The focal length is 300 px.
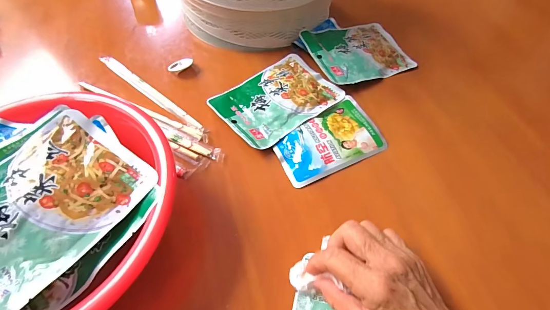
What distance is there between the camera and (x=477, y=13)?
535 millimetres

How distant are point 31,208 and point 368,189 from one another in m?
0.30

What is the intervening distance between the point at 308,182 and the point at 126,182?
0.18 metres

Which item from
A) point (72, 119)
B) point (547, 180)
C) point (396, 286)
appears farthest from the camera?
point (547, 180)

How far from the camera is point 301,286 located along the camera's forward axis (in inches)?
10.38

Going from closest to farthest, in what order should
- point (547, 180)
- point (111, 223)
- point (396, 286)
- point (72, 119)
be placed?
1. point (396, 286)
2. point (111, 223)
3. point (72, 119)
4. point (547, 180)

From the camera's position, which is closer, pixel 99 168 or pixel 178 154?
pixel 99 168

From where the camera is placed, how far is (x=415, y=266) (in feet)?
0.78

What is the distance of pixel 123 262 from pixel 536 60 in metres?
0.59

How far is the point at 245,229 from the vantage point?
0.983 feet

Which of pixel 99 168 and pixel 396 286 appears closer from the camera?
pixel 396 286

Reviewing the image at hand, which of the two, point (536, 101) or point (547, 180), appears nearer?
point (547, 180)

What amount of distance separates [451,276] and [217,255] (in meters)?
0.22

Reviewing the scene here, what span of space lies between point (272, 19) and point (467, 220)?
0.35m

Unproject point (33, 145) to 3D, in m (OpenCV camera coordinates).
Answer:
(-0.202, -0.008, 0.250)

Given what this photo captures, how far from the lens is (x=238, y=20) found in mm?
421

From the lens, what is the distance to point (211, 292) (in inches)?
10.53

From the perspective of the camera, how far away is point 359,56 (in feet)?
1.39

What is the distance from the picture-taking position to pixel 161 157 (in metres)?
0.27

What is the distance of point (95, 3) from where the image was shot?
0.54 metres

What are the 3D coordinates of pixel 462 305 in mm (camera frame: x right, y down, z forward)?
(166, 134, 264)

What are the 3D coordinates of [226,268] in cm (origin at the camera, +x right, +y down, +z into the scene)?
(-4.6, 10.6, 28.0)

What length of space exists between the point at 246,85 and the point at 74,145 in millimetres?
219
